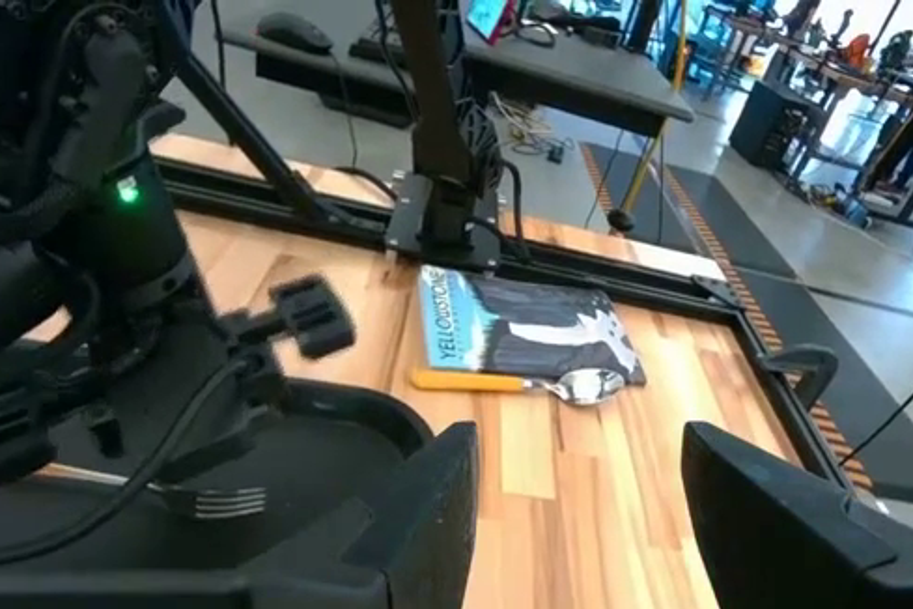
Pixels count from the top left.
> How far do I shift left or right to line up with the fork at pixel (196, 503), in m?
Roughly 0.219 meters to the left for the fork at pixel (196, 503).
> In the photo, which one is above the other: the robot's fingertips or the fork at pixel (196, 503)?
The robot's fingertips appear above the fork at pixel (196, 503) in the photo.
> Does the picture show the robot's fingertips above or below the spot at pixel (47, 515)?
The robot's fingertips appear above the spot at pixel (47, 515) in the picture.
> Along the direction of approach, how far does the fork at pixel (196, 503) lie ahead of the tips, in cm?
21.7 centimeters along the approach axis.
